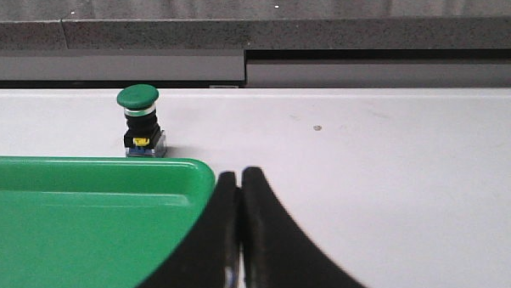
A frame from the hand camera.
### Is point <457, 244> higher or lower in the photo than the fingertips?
Point <457, 244> is lower in the photo.

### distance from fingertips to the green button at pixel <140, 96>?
11.3 inches in a straight line.

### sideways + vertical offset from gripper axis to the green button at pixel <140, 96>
Shift 3.6 inches left and 2.8 inches down.

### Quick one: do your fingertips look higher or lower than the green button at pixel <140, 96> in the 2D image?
The fingertips are lower in the 2D image.

